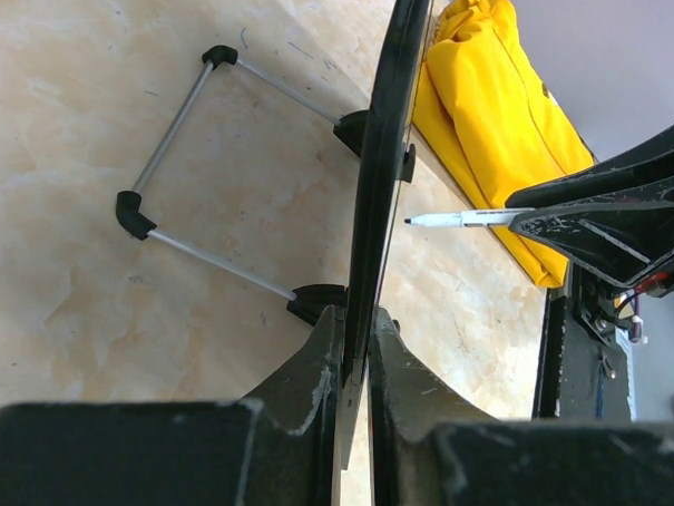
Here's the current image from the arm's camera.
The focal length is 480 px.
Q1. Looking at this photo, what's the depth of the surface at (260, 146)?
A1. 31.7 cm

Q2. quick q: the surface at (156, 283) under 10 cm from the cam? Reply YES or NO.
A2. NO

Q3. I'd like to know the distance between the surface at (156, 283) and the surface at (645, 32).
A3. 73.3 cm

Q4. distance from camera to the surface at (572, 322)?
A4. 48.1 cm

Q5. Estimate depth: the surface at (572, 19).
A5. 67.3 cm

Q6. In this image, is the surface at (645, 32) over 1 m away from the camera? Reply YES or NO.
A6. NO

